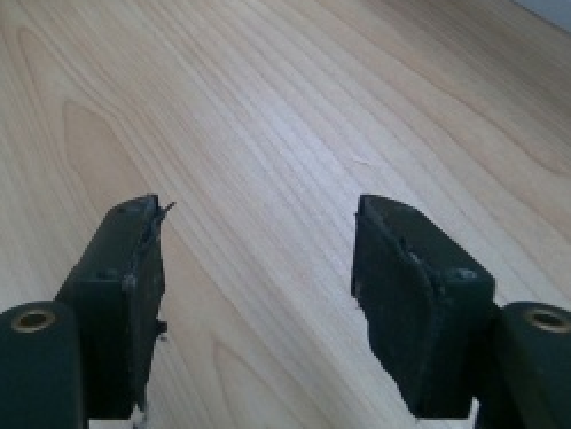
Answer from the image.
**From the camera's point of view, which is nearer: pixel (381, 237) or pixel (562, 8)?**
pixel (381, 237)

**i need the depth for pixel (441, 375)**
about 7.9 centimetres

**Depth comparison between pixel (223, 251) and pixel (33, 86): which is farther?**
pixel (33, 86)

**What is the distance between the camera and pixel (540, 19)?**
about 20.9 centimetres

**At what distance from the camera does pixel (271, 147) appear?**
about 19.5 centimetres

